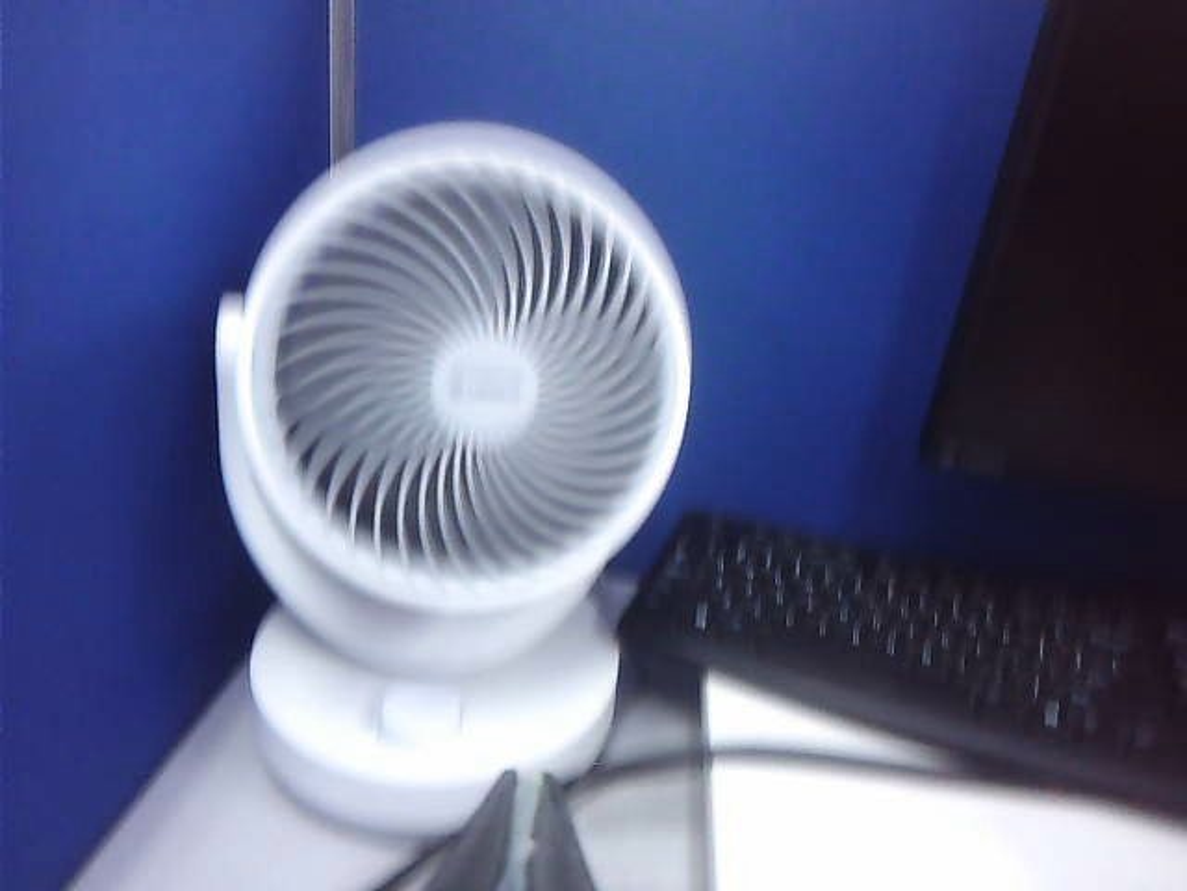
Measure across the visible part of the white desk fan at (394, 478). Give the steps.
Physical size ≈ 18.8 cm
Opposite edges: (225, 478), (664, 478)
Apparent size = 664 − 225 = 439 px
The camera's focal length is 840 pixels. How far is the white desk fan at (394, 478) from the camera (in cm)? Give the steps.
Distance = focal length × physical size ÷ apparent size = 840 × 18.8 ÷ 439 = 36.0 cm
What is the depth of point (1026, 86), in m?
0.376
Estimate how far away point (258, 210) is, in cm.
44.7
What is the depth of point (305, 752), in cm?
38.4
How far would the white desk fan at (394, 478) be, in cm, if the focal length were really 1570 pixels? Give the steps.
Distance = focal length × physical size ÷ apparent size = 1570 × 18.8 ÷ 439 = 67.2 cm
